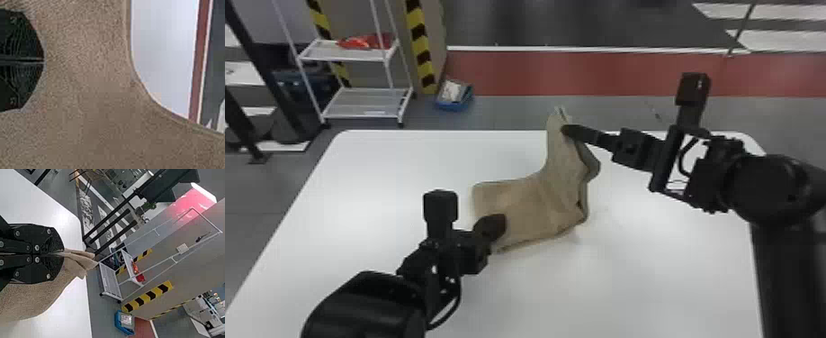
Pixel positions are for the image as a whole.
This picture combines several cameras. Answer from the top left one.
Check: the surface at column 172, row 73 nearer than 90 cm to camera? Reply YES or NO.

YES

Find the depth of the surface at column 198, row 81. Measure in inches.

Around 127.5 in.

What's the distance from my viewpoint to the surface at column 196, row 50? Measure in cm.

Estimated at 295.4 cm.

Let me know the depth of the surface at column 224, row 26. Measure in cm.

I'd estimate 348.0 cm.

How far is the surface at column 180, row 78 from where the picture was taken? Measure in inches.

About 18.1 in.

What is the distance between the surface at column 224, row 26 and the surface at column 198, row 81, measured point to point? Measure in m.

Around 0.865 m.

